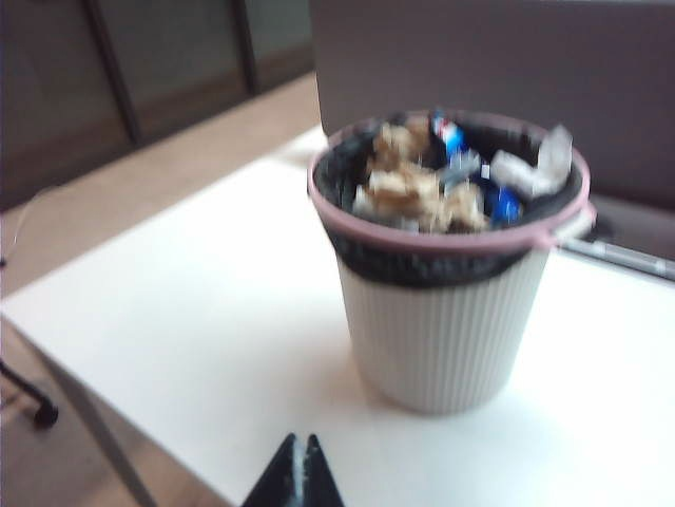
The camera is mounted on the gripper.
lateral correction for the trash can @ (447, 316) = right
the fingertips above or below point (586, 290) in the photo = below
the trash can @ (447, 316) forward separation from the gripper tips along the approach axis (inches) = 10.3
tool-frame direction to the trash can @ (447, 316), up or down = down
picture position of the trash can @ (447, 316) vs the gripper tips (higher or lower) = higher
